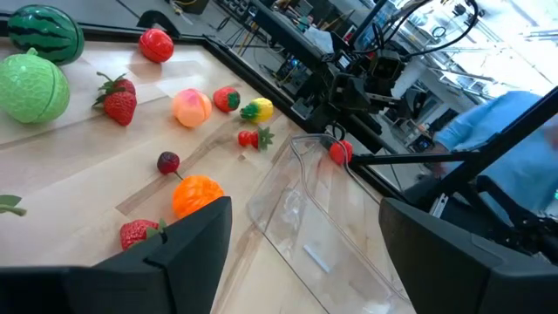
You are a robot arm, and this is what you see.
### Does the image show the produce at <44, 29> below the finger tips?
No

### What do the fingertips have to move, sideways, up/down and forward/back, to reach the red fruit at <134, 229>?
Left by 4.6 inches; down by 2.4 inches; forward by 3.0 inches

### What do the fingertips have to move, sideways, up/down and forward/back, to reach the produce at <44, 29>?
Left by 9.7 inches; up by 3.3 inches; forward by 8.1 inches

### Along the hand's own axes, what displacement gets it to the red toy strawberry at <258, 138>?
Left by 1.7 inches; down by 2.1 inches; forward by 11.4 inches

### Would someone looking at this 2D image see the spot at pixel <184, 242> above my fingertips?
No

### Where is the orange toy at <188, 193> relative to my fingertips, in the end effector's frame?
Left by 3.6 inches; down by 2.2 inches; forward by 4.9 inches

